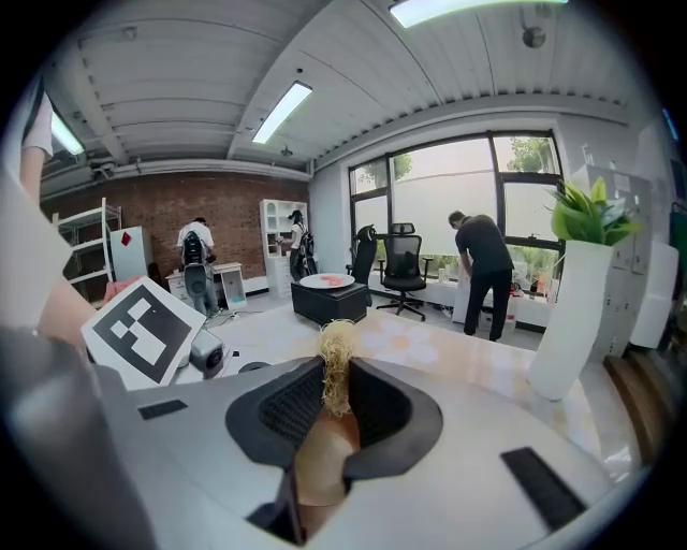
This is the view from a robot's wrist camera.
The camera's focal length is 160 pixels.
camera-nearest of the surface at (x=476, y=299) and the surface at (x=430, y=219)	The surface at (x=476, y=299).
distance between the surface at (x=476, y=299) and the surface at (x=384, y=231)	1.97m.
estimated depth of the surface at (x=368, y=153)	2.43m.
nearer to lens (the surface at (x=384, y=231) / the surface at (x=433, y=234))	The surface at (x=433, y=234).
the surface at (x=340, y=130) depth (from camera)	2.12m.
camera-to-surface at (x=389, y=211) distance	2.68m.
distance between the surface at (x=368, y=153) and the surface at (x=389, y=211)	1.12m.
